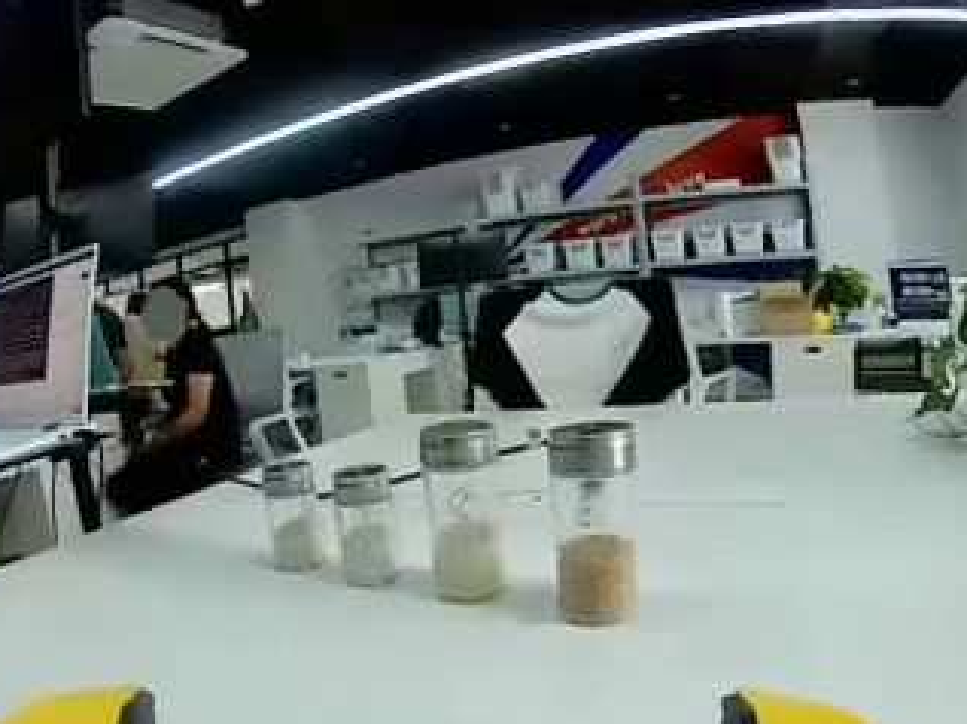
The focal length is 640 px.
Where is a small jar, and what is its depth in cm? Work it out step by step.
Position in the image: (588, 451)
Edge pixels: (558, 524), (631, 522)
Apparent size = √((631 - 558)² + (524 - 522)²) = 73 px
Real size ≈ 4.5 cm
Distance = focal length × real size / apparent size = 640 × 4.5 / 73 = 39.5 cm
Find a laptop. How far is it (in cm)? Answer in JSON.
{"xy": [34, 320], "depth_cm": 80.2}
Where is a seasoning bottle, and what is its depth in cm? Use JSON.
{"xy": [366, 521], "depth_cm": 47.8}
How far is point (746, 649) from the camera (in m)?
0.317
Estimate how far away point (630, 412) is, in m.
1.142
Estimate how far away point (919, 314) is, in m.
2.430
